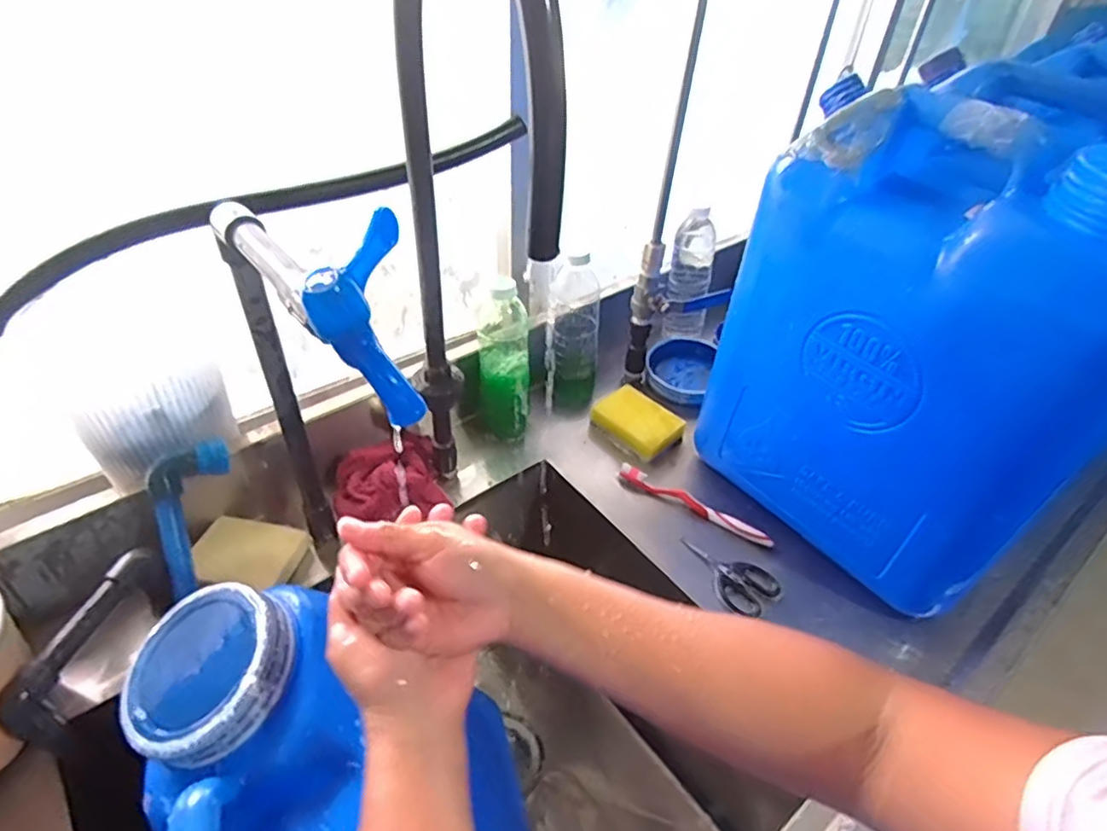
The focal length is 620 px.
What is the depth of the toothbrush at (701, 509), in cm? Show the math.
Edges: (619, 470), (773, 542)
Real span across the view ≈ 19.5 cm
Span in the image = √((773 − 619)² + (542 − 470)²) = 170 px
Distance = focal length × real span ÷ span in the image = 620 × 19.5 ÷ 170 = 71.1 cm
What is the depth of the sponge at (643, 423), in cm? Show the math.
Edges: (599, 399), (671, 446)
Real span across the view ≈ 11.0 cm
Span in the image = √((671 − 599)² + (446 − 399)²) = 86 px
Distance = focal length × real span ÷ span in the image = 620 × 11.0 ÷ 86 = 79.3 cm
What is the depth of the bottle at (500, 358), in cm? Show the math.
Edges: (501, 276), (505, 441)
Real span across the view ≈ 19.8 cm
Span in the image = √((505 − 501)² + (441 − 276)²) = 165 px
Distance = focal length × real span ÷ span in the image = 620 × 19.8 ÷ 165 = 74.4 cm
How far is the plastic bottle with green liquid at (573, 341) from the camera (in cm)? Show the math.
Edges: (576, 251), (569, 413)
Real span across the view ≈ 20.8 cm
Span in the image = √((576 − 569)² + (413 − 251)²) = 162 px
Distance = focal length × real span ÷ span in the image = 620 × 20.8 ÷ 162 = 79.6 cm
